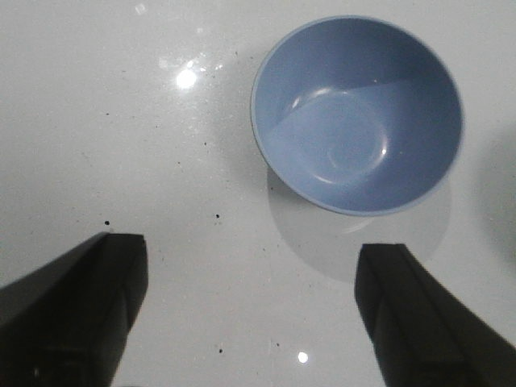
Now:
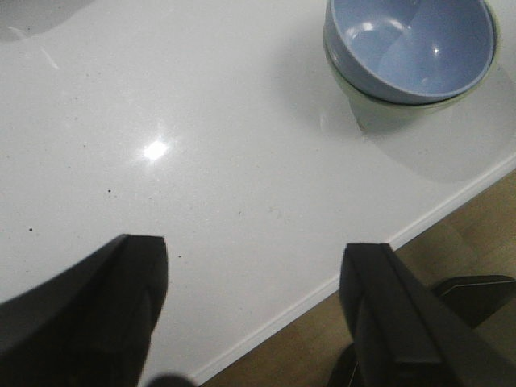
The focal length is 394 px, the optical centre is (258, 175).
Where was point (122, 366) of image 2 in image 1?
on the gripper
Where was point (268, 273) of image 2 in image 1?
out of view
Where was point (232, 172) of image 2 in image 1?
hidden
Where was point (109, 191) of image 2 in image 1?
[217, 215]
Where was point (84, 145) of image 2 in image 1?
[205, 143]
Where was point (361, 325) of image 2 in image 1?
on the gripper
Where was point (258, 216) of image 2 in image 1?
hidden
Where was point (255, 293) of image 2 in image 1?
out of view
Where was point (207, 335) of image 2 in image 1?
out of view
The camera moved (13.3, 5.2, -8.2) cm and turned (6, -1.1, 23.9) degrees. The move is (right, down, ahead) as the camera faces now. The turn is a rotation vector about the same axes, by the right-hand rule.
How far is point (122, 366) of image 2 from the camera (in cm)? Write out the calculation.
In image 1: it moves with the camera, so can't triangulate
Estimated depth ≈ 7.6 cm
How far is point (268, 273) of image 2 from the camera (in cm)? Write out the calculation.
In image 1: out of view, so can't triangulate
Estimated depth ≈ 32.1 cm
